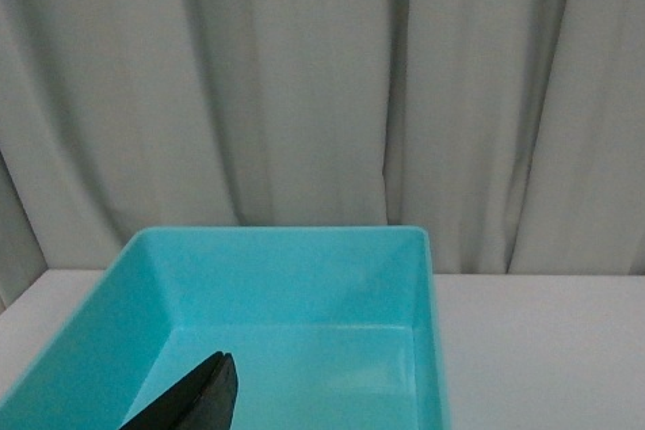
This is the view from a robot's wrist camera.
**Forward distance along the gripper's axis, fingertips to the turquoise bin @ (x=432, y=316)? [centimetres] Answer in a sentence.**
Looking down the gripper's axis, the fingertips are behind the turquoise bin @ (x=432, y=316) by 20.2 cm.

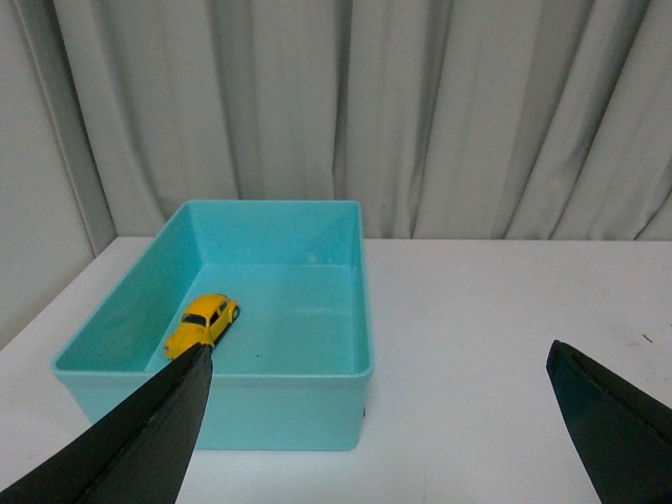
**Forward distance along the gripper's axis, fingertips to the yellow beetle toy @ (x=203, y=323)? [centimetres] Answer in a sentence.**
Looking down the gripper's axis, the fingertips are behind the yellow beetle toy @ (x=203, y=323) by 26.3 cm.

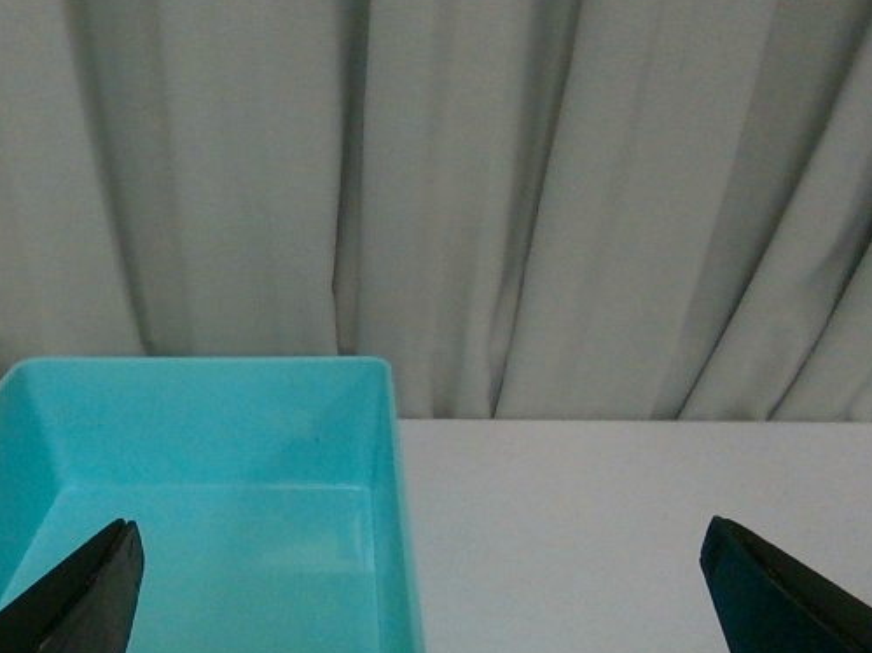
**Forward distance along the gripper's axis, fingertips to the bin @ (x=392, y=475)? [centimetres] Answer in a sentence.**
Looking down the gripper's axis, the fingertips are behind the bin @ (x=392, y=475) by 21.2 cm.

